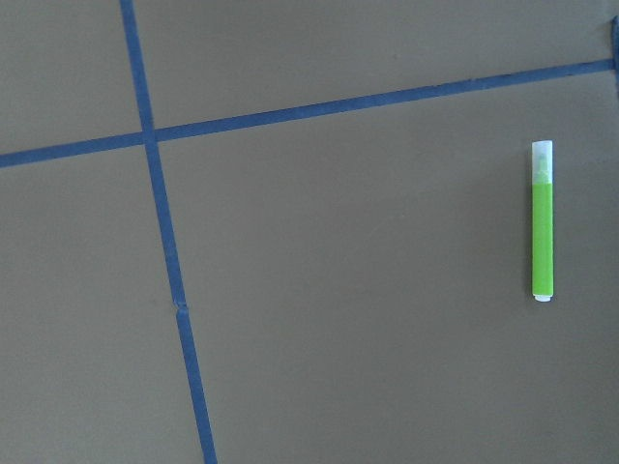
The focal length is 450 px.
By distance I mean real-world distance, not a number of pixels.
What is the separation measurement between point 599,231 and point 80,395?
1.478ft

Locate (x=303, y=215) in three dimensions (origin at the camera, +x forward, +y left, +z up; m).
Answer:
(0.365, 0.006, 0.016)

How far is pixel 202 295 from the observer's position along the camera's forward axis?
0.358 metres

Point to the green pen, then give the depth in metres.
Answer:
[542,220], 0.376 metres

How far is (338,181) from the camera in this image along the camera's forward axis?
1.205ft

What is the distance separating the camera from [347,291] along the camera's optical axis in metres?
0.369

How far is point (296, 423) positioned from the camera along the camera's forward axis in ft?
1.203

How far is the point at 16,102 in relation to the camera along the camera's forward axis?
1.123 feet

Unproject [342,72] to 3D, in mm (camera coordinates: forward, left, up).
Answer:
(367, -27, 132)

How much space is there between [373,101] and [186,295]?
218mm

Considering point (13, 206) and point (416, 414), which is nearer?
point (13, 206)

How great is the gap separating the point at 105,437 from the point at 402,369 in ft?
0.797

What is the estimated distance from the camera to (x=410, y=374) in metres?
0.376

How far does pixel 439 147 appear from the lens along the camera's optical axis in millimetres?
375

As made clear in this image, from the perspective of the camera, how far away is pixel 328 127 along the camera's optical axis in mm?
366

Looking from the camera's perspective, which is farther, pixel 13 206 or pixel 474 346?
pixel 474 346

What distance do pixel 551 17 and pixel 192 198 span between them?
0.339m
